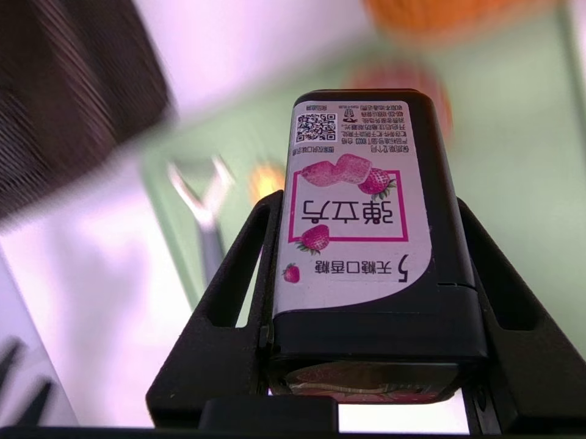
Q: For this photo, is the surface at column 156, row 42 or the surface at column 406, row 322 closer to the camera?
A: The surface at column 406, row 322, I think.
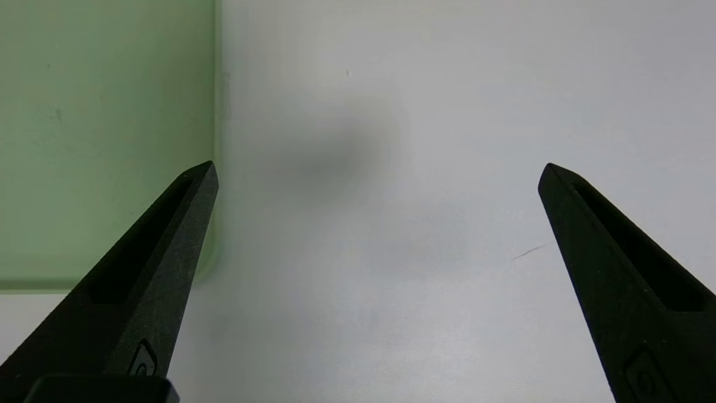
Q: For this photo, is the surface at column 606, row 311 or the surface at column 236, row 254 closer to the camera?
A: The surface at column 606, row 311, I think.
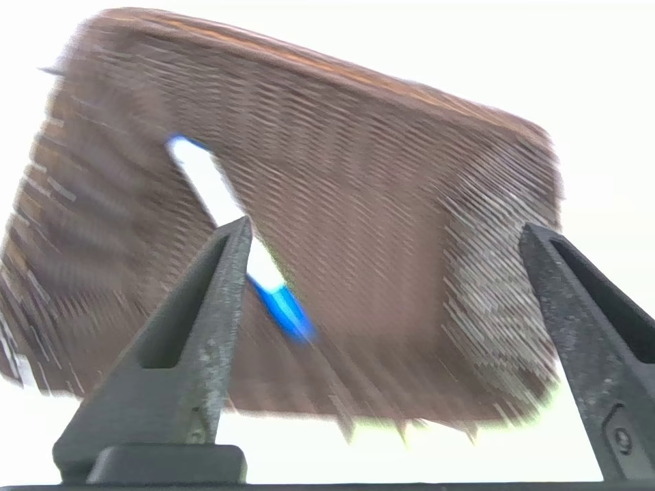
Q: For this photo, is the surface at column 648, row 248 or the surface at column 89, row 58 closer to the camera?
A: The surface at column 89, row 58, I think.
